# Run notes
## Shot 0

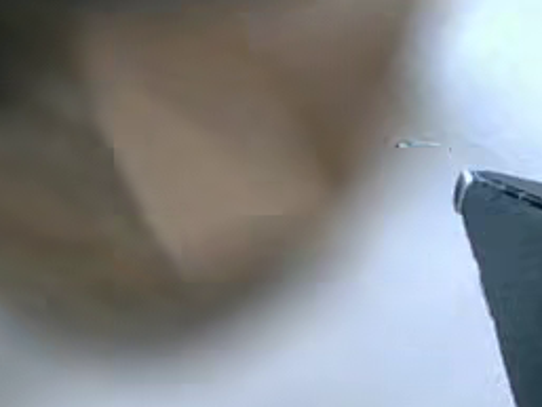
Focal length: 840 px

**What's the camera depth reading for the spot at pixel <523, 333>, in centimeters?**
The estimated depth of the spot at pixel <523, 333> from the camera is 9.7 centimetres.

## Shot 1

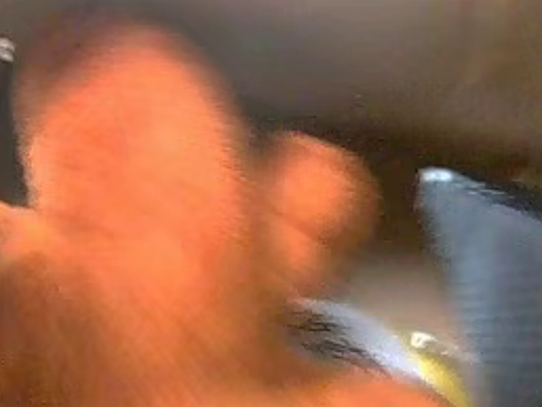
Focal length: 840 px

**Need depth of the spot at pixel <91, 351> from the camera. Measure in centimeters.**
The estimated depth of the spot at pixel <91, 351> from the camera is 10.7 centimetres.

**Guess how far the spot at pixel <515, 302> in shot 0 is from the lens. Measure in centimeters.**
The distance from the camera to the spot at pixel <515, 302> in shot 0 is 9.8 centimetres.

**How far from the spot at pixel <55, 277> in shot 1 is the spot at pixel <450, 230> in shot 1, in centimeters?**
Straight-line distance, the spot at pixel <450, 230> in shot 1 to the spot at pixel <55, 277> in shot 1: 5.1 centimetres.

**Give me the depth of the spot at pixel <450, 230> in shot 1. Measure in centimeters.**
The image puts the spot at pixel <450, 230> in shot 1 at a depth of 10.4 centimetres.

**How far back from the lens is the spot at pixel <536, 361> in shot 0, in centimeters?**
The range from the camera to the spot at pixel <536, 361> in shot 0 is 9.4 centimetres.

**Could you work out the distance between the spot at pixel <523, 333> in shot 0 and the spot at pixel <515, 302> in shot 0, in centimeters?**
The direct distance between the spot at pixel <523, 333> in shot 0 and the spot at pixel <515, 302> in shot 0 works out to 0.3 centimetres.

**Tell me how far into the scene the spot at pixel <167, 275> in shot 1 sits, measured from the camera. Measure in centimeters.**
The estimated depth of the spot at pixel <167, 275> in shot 1 from the camera is 11.4 centimetres.

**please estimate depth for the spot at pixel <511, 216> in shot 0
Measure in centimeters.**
The spot at pixel <511, 216> in shot 0 has a depth from the camera of 9.8 centimetres.

